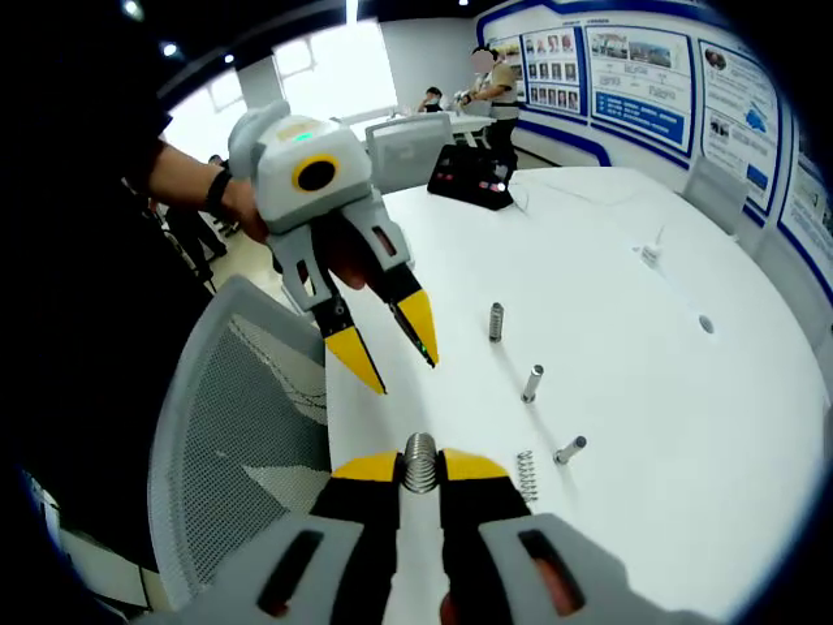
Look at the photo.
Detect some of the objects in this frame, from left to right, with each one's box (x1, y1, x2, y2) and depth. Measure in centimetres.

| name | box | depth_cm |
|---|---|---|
| gray mesh chair | [366, 113, 453, 194] | 124.0 |
| black case | [427, 145, 514, 210] | 57.9 |
| metal bolt | [522, 365, 544, 404] | 23.3 |
| metal bolt | [553, 436, 587, 465] | 20.3 |

